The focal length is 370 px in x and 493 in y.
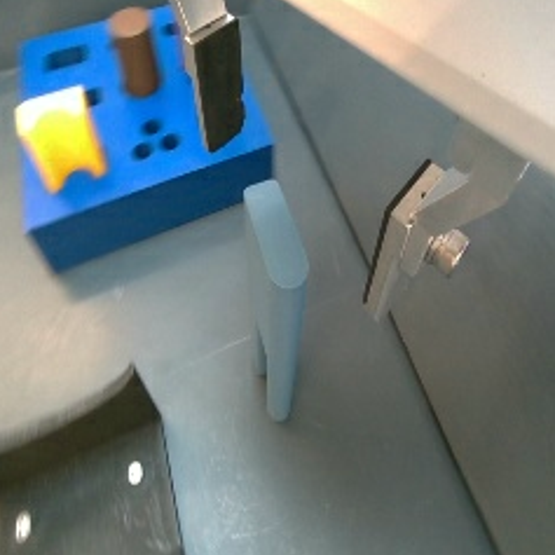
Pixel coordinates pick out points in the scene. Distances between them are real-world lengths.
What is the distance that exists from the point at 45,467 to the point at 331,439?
0.693 ft

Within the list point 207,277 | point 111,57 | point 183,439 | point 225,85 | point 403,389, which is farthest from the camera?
point 111,57

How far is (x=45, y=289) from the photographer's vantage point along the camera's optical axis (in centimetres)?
33.8

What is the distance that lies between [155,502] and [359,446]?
15.5 cm

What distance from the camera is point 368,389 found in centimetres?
30.5

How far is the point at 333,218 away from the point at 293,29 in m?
0.215

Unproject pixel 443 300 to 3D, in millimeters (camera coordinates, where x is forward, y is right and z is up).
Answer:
(296, 135, -14)

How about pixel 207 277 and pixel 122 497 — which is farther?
pixel 207 277

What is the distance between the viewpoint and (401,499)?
0.887ft

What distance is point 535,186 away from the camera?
26.0 centimetres

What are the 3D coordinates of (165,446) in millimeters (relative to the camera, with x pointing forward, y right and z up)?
(280, -86, -97)

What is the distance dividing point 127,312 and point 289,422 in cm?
16.3

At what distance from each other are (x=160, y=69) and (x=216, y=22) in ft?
1.006

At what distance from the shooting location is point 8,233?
0.365 metres

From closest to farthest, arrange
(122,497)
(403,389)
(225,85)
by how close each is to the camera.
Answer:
(225,85), (122,497), (403,389)

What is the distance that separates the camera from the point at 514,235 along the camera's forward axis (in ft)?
0.873

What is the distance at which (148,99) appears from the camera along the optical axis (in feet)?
1.245

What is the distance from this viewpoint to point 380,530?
0.858 feet

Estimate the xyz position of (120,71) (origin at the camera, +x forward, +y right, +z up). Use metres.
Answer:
(0.370, -0.161, 0.158)

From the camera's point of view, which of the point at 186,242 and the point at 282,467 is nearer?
the point at 282,467

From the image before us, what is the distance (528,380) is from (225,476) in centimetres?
22.1

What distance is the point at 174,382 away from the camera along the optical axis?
304mm

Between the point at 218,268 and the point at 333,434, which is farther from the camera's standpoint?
the point at 218,268
